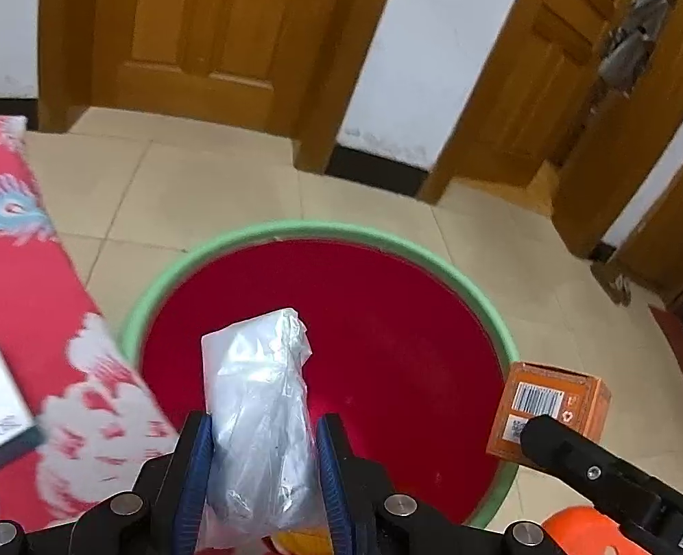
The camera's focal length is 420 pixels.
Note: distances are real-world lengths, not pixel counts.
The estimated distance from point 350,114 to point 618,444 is 53 inches.
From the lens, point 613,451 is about 41 inches away.
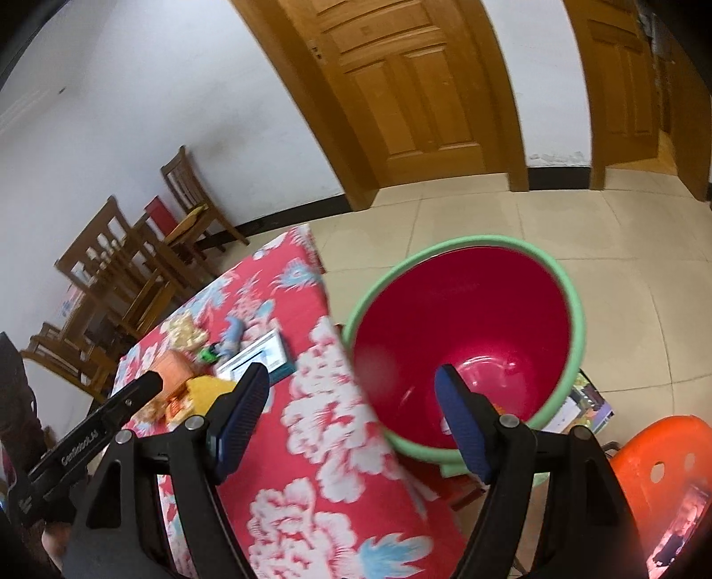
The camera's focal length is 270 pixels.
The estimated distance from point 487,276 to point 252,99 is 58 inches.
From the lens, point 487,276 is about 12 inches away.
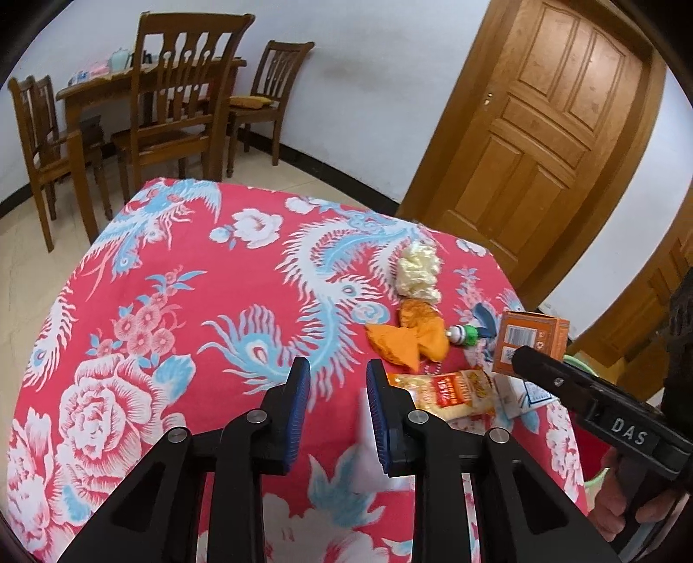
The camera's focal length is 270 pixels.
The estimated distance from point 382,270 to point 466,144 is 55 inches.
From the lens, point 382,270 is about 11 inches away.
